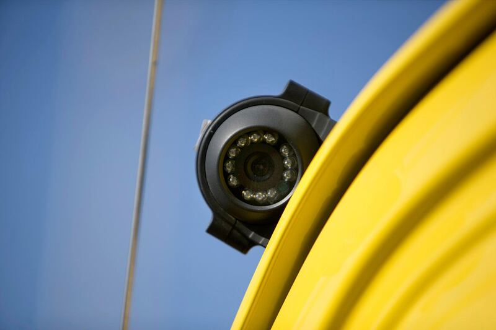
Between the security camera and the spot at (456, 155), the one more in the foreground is the spot at (456, 155).
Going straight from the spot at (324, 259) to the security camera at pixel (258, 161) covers 96 millimeters.
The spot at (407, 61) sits 162 millimeters from the camera.
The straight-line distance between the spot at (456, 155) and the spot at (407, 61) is 34 millimeters.
